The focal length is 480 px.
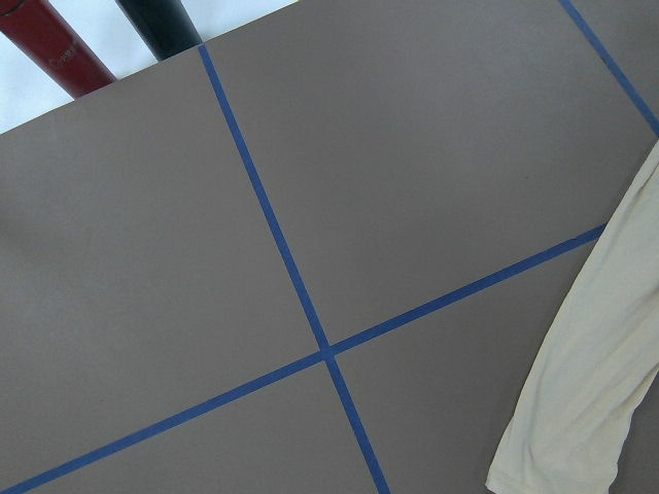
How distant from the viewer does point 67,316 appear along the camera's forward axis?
1.671 feet

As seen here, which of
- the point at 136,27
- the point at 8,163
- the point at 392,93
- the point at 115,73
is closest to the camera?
the point at 392,93

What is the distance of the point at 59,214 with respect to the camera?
0.543 metres

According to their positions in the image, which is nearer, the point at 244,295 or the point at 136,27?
the point at 244,295

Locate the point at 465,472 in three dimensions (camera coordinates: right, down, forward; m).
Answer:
(0.121, 0.199, 0.427)

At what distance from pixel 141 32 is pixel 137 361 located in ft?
1.372

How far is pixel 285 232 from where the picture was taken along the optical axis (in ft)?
1.662

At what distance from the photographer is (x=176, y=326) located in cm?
49.2

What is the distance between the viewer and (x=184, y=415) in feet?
1.534

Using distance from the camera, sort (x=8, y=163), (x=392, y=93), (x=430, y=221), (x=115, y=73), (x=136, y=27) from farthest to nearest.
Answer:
1. (x=115, y=73)
2. (x=136, y=27)
3. (x=8, y=163)
4. (x=392, y=93)
5. (x=430, y=221)

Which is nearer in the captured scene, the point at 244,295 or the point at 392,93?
the point at 244,295

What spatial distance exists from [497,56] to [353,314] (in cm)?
32.9

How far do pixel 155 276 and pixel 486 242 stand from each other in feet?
1.131

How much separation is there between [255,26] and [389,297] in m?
0.368

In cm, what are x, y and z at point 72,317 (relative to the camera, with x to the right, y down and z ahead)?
(-27.3, 7.2, 50.8)

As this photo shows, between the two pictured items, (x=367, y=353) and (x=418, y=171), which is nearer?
(x=367, y=353)

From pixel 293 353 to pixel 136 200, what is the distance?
0.249 meters

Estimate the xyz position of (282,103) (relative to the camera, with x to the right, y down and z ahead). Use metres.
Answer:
(-0.054, -0.168, 0.548)

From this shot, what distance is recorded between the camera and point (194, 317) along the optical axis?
0.493 meters

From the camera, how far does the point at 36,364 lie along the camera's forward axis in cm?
49.9

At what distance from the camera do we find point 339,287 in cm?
48.4

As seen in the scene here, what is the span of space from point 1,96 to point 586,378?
0.810 m

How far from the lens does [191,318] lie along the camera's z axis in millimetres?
493
